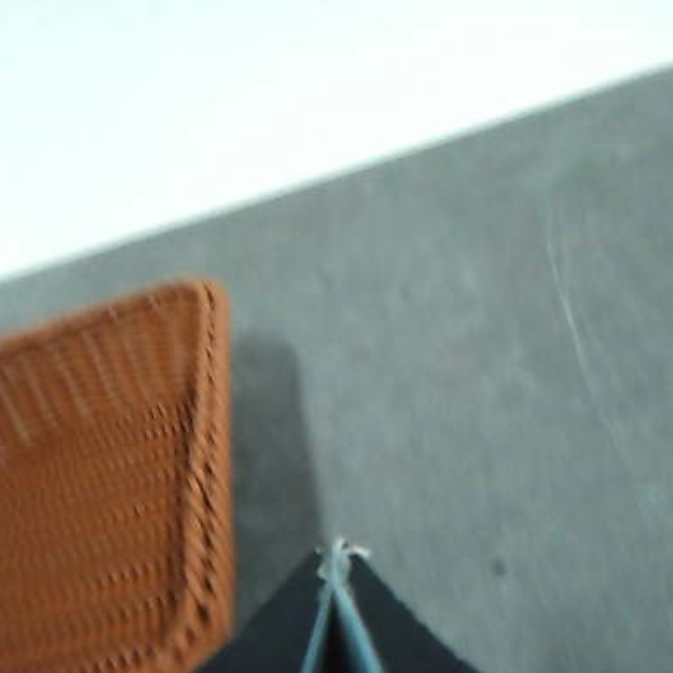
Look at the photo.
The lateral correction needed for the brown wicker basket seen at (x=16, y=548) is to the left.
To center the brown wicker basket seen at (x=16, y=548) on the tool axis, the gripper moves 6.1 in left and 4.8 in down.
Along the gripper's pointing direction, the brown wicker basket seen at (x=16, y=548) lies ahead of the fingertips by 8.4 in.
